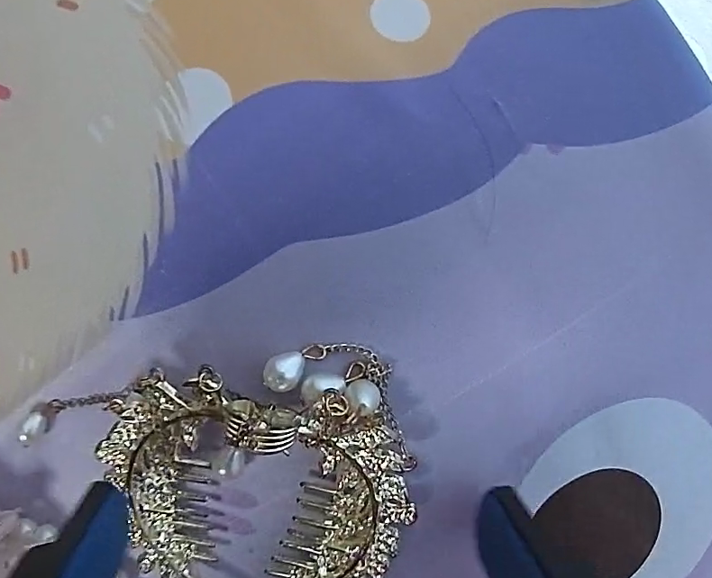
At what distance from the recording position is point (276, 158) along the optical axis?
0.093 meters

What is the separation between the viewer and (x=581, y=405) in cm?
9.8

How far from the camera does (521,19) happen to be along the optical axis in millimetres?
89

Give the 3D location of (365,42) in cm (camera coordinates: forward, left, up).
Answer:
(9.1, -0.2, 4.3)

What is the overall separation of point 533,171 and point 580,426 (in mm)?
48

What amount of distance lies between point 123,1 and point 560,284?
97 millimetres

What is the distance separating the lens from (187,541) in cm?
10.3

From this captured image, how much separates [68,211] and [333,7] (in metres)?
0.062

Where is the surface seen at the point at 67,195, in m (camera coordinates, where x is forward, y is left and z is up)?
(0.094, 0.054, 0.019)

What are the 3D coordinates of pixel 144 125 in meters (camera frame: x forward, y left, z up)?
(0.093, 0.038, 0.031)

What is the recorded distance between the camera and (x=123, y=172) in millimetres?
94

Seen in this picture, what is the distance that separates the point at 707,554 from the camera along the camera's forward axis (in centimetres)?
10.2

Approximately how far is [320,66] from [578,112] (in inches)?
1.83

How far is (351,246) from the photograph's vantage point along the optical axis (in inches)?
3.74

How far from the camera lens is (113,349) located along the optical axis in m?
0.098

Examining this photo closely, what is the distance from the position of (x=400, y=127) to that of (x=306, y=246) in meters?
0.026

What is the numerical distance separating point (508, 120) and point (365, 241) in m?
0.034

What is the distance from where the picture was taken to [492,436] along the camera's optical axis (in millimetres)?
99
